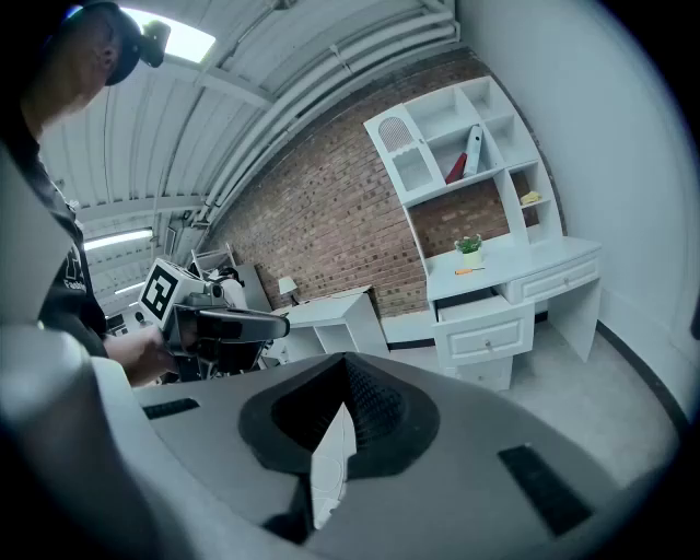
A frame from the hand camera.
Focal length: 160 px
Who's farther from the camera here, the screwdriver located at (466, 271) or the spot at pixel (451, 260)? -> the spot at pixel (451, 260)
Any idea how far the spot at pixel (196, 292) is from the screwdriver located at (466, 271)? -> 1081 millimeters
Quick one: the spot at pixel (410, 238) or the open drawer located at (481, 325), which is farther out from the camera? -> the spot at pixel (410, 238)
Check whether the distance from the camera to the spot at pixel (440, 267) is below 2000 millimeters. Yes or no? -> yes
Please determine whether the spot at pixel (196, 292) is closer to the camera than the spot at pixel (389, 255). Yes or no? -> yes
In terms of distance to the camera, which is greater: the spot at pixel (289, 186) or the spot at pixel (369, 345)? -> the spot at pixel (289, 186)
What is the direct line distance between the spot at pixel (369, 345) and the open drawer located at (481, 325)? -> 974 millimeters
